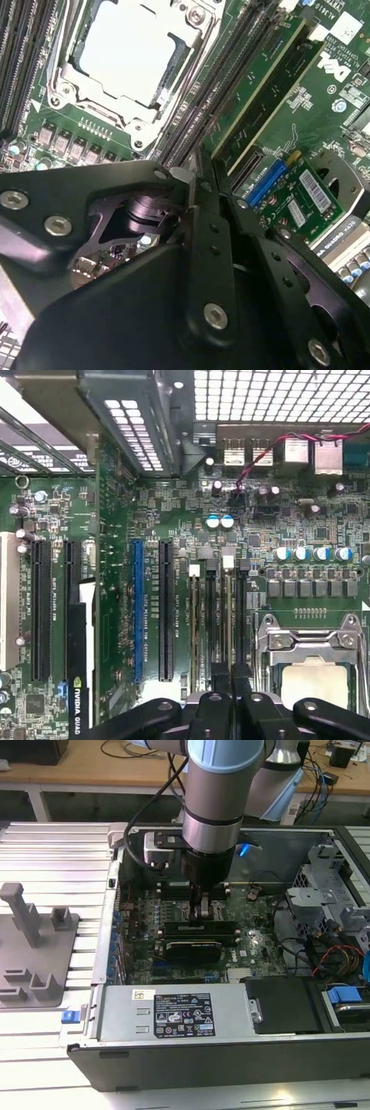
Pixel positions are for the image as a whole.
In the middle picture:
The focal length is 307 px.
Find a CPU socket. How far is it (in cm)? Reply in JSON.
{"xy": [315, 674], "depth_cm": 19.6}
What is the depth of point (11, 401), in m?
0.115
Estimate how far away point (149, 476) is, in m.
0.201
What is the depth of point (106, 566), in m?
0.139
